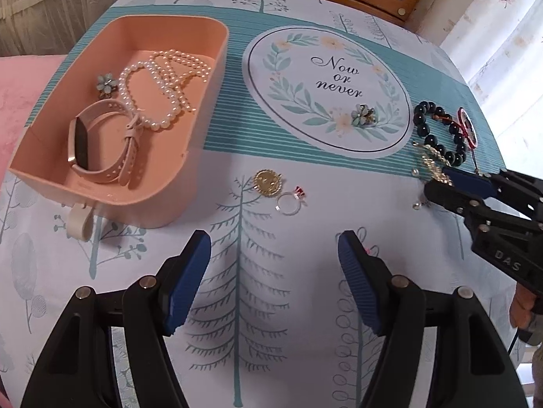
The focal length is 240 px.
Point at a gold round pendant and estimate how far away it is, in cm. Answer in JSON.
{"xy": [267, 182], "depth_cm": 16.9}
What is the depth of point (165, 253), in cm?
13.6
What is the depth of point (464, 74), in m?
0.514
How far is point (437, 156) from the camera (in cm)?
21.6
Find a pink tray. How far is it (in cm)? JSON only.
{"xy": [160, 189], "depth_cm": 10.5}
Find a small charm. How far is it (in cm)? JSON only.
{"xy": [364, 116], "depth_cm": 21.5}
